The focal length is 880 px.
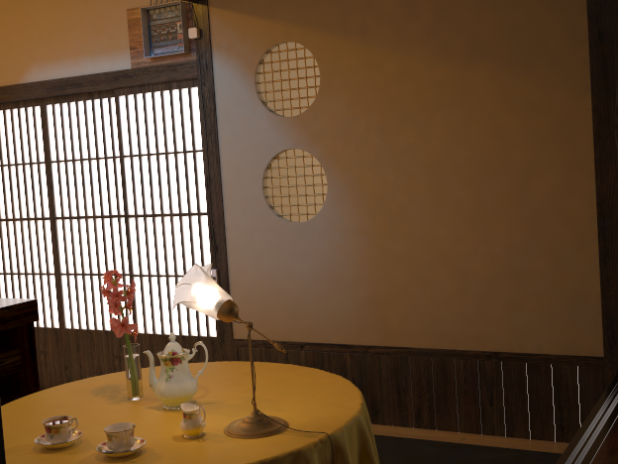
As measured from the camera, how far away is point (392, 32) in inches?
180

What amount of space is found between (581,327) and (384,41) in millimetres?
1766

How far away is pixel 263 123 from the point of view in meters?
5.01

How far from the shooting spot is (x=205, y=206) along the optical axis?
7.12 m

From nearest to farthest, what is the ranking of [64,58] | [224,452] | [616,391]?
[224,452]
[616,391]
[64,58]

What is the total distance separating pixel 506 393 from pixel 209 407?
2.06 m

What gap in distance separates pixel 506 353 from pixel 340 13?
1.99 metres

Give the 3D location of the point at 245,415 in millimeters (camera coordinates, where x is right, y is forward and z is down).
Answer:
(-204, 2824, 586)

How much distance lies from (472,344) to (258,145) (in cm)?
164

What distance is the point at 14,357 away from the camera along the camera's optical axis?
370cm

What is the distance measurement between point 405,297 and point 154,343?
1768mm

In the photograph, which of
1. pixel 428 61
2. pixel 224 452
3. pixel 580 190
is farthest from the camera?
pixel 428 61

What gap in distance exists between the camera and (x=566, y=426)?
4.36 m

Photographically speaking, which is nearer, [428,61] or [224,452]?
[224,452]

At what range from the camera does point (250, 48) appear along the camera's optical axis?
4.99m

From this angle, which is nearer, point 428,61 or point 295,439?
point 295,439

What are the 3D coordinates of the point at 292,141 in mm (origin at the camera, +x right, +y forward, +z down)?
(-92, 4930, -511)

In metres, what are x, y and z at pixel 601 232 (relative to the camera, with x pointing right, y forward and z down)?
(1.39, 4.17, 0.00)

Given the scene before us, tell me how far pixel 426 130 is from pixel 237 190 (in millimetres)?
1228

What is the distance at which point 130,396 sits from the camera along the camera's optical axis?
3.10m

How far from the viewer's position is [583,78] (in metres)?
4.13

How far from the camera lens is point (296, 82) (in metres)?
6.18
